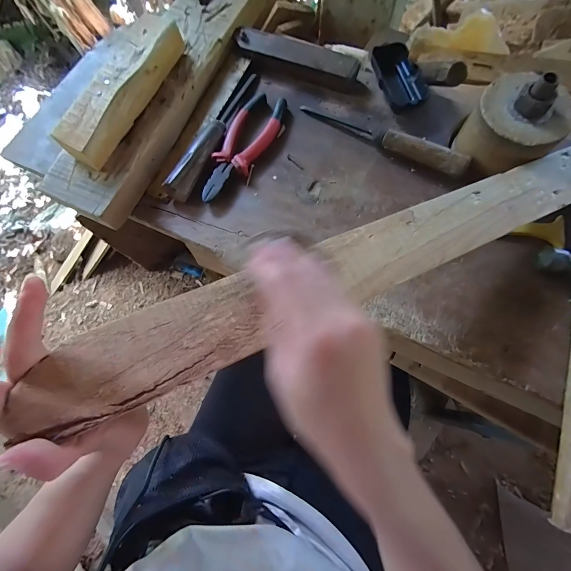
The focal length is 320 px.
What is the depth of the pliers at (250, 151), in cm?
42.8
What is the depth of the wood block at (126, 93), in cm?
40.4
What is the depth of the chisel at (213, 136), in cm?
43.2
